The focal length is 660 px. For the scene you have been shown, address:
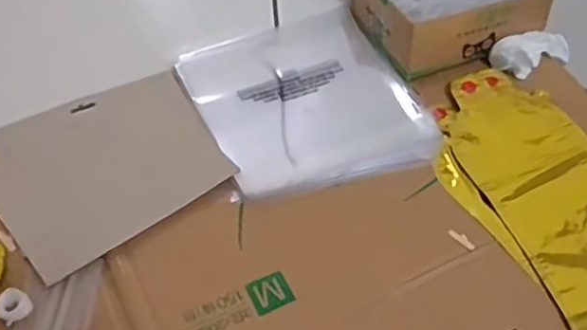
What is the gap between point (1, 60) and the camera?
2.221 ft

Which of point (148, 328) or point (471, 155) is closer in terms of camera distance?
point (148, 328)

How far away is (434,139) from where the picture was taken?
0.656m

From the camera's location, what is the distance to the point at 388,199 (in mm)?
613

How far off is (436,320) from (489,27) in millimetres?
351

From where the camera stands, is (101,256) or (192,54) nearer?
(101,256)

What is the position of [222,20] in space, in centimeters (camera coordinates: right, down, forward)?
(-7.6, -15.6, 74.5)

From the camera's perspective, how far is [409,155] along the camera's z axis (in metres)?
0.653

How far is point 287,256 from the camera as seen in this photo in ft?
1.891

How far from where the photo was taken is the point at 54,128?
2.275 ft

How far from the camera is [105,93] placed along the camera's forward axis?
726mm

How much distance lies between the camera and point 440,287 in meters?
0.551

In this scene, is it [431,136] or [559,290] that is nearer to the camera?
[559,290]

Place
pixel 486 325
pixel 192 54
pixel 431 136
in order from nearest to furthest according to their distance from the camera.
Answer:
pixel 486 325 < pixel 431 136 < pixel 192 54

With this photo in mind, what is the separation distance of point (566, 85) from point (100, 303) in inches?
20.80

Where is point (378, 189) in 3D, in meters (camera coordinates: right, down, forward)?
(0.082, 0.023, 0.623)

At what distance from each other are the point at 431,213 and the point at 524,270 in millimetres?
99

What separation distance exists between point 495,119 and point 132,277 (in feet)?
1.265

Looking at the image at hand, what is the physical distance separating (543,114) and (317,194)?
0.256 m

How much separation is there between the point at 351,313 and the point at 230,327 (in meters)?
0.100

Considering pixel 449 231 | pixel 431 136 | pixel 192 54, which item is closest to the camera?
pixel 449 231

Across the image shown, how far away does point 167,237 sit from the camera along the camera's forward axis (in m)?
0.600

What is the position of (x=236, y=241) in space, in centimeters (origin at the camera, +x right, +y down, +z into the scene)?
(-4.9, 6.8, 58.9)
